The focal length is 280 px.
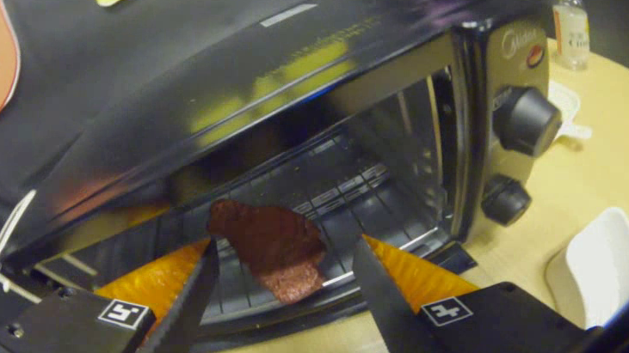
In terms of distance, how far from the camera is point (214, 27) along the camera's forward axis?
35.0 cm

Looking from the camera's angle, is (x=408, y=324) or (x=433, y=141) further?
(x=433, y=141)

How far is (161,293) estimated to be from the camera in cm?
9.1

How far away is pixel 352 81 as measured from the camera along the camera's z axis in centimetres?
7.4

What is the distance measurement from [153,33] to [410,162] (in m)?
0.421

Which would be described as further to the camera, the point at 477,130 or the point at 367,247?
the point at 367,247

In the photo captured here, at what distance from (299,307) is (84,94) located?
1.549 feet

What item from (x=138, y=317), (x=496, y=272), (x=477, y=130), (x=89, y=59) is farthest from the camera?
(x=89, y=59)

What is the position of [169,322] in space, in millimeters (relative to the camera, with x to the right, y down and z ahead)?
(-48, 63, 74)

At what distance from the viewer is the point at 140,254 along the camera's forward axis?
210 millimetres

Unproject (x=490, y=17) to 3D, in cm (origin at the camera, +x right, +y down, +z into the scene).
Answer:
(6.8, -6.2, 6.9)

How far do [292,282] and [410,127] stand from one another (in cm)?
12.4

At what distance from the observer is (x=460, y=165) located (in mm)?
126

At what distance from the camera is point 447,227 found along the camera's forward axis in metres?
0.174

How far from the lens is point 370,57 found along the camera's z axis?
0.076m

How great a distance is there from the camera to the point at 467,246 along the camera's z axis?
0.644ft

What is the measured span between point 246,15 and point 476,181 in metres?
0.419

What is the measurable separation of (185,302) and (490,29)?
6.55 inches

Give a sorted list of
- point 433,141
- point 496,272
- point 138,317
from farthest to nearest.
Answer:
point 496,272 > point 433,141 > point 138,317

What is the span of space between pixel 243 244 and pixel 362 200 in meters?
0.101

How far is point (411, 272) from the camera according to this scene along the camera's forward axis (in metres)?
0.112

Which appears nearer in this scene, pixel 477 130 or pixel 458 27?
pixel 458 27

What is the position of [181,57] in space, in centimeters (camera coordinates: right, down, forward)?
(-20.6, -20.9, 35.7)
